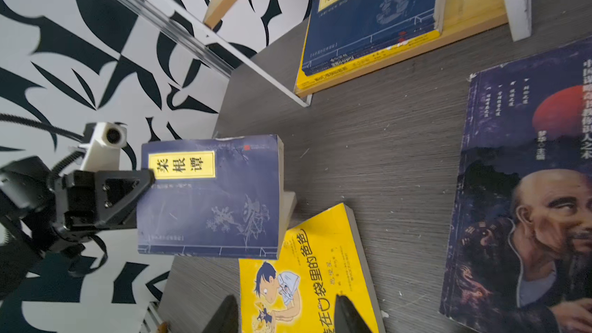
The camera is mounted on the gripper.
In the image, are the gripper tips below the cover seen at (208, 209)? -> yes
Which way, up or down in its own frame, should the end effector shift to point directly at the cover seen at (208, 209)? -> down
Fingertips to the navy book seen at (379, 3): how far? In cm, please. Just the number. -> 32.2
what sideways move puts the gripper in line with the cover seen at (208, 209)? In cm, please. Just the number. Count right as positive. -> -9.2
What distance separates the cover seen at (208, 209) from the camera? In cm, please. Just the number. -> 29.3
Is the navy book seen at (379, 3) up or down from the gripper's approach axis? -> up
